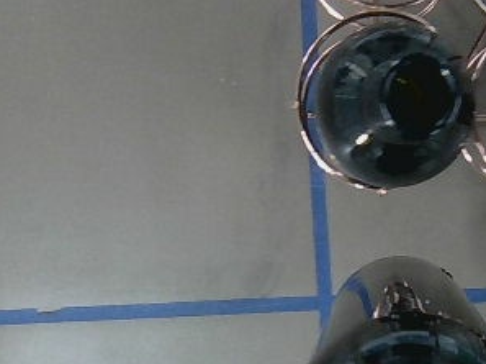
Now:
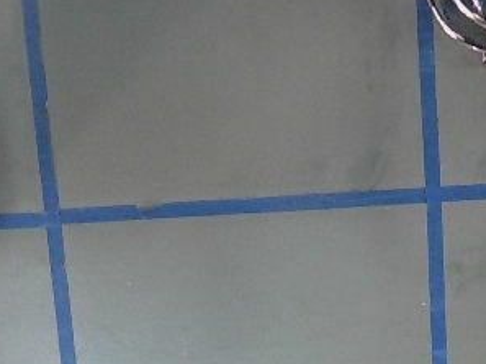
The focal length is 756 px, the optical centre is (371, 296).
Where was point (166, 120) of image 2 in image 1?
[64, 229]
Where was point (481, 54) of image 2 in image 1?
hidden
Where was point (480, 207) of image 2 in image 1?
hidden
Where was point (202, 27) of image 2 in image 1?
[98, 141]
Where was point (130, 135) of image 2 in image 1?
[29, 243]
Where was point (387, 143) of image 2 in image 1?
[279, 253]
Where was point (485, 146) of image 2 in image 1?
[374, 258]
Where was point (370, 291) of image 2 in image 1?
out of view
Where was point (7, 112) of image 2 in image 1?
out of view
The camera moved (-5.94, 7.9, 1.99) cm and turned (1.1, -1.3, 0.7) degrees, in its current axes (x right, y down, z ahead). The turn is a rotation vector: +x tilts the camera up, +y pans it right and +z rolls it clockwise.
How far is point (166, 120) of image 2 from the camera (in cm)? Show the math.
In image 1: (64, 229)
Lens distortion: small
Corrected for the turn = (64, 229) rotated by (-1.1, 1.3, -0.7) degrees = (84, 248)
Disparity in y = 248 - 120 = 128 px
Pixels from centre = 248 - 296 = -48 px
Depth = (focal length * move down - pixels from centre * move ahead) / disparity = (756 * 7.9 - (-48) * 1.99) / 128 = (5972.4 - (-95.52)) / 128 = 6067.92 / 128 = 47.4 cm
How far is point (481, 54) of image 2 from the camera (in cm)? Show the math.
In image 1: hidden, so can't triangulate
Estimated depth: about 47.1 cm
